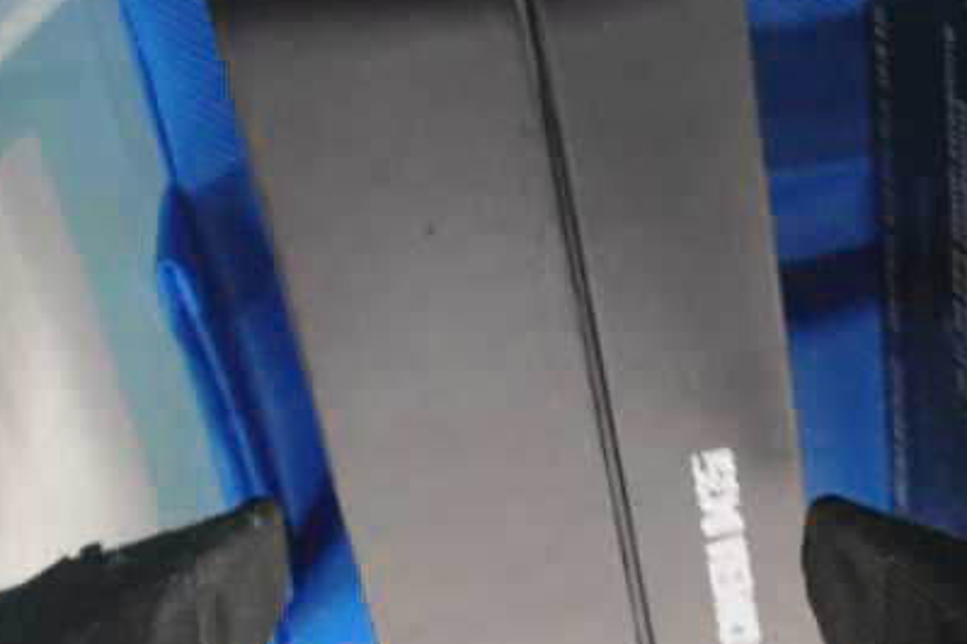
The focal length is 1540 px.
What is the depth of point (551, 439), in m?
0.167
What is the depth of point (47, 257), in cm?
18.8
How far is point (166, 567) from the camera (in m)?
0.137
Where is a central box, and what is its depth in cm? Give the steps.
Pixel: (570, 514)
Opposite edges: (349, 525), (792, 444)
Size in pixels = √((792 - 349)² + (525 - 444)²) = 450 px
Physical size ≈ 5.0 cm
Depth = focal length · physical size / size in pixels = 1540 · 5.0 / 450 = 17.1 cm
